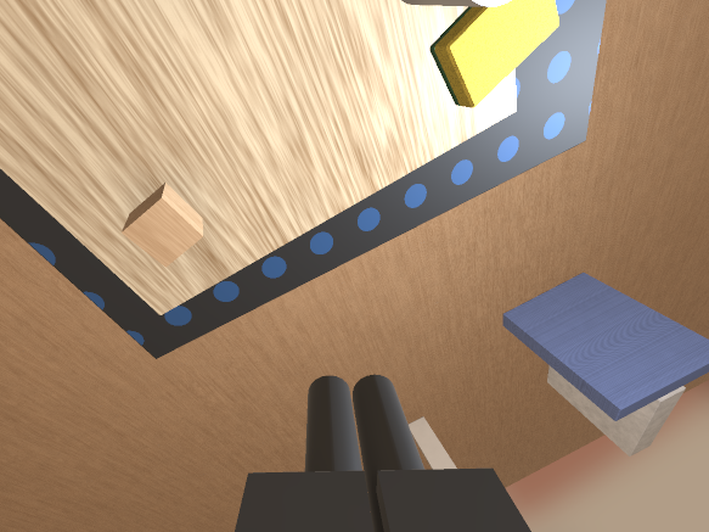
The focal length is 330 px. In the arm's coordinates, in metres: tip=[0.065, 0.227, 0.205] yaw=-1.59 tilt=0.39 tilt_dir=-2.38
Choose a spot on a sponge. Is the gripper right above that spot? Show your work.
Sponge: pixel (490, 45)
Where the gripper would land: (252, 184)
Error right in the picture ~ 0.201 m
Error up in the picture ~ 0.098 m
Picture right, in the arm's axes = (cos(yaw), sin(yaw)) = (cos(-1.59), sin(-1.59)) = (-0.019, -1.000)
Picture up, in the arm's axes = (-sin(yaw), cos(yaw)) = (1.000, -0.019)
Move = error right * picture right + error up * picture up = 0.201 * (-0.019, -1.000) + 0.098 * (1.000, -0.019) = (0.094, -0.203) m
Goal = tip + move = (0.065, 0.227) + (0.094, -0.203) = (0.159, 0.024) m
Length of the move = sqrt(0.094**2 + (-0.203)**2) = 0.224 m
Lined up (within 0.02 m)? 0.224 >= 0.02, so no
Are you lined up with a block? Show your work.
Block: pixel (164, 225)
Where the gripper would land: (252, 184)
Error right in the picture ~ -0.075 m
Error up in the picture ~ -0.013 m
Picture right, in the arm's axes = (cos(yaw), sin(yaw)) = (cos(-1.59), sin(-1.59)) = (-0.019, -1.000)
Picture up, in the arm's axes = (-sin(yaw), cos(yaw)) = (1.000, -0.019)
Move = error right * picture right + error up * picture up = -0.075 * (-0.019, -1.000) + (-0.013) * (1.000, -0.019) = (-0.012, 0.075) m
Goal = tip + move = (0.065, 0.227) + (-0.012, 0.075) = (0.053, 0.302) m
Length of the move = sqrt((-0.012)**2 + 0.075**2) = 0.076 m
Lined up (within 0.02 m)? 0.076 >= 0.02, so no
